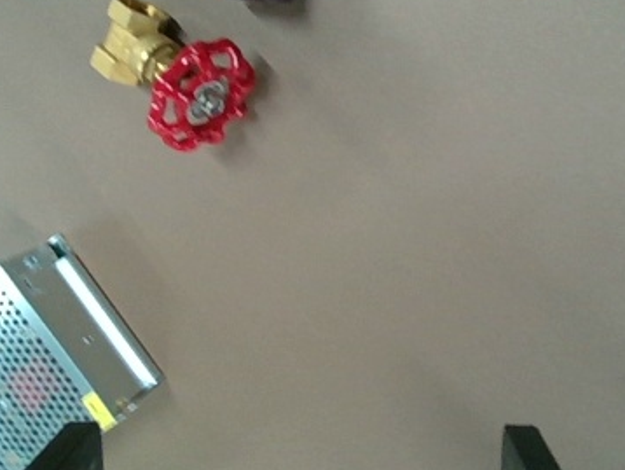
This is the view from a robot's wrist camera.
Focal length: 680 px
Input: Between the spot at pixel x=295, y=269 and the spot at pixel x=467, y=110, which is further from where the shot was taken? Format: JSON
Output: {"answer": "spot at pixel x=295, y=269"}
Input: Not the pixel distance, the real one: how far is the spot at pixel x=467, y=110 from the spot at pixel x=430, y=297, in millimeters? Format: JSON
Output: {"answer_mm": 86}
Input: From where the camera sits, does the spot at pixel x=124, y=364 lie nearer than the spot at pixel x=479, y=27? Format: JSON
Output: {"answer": false}
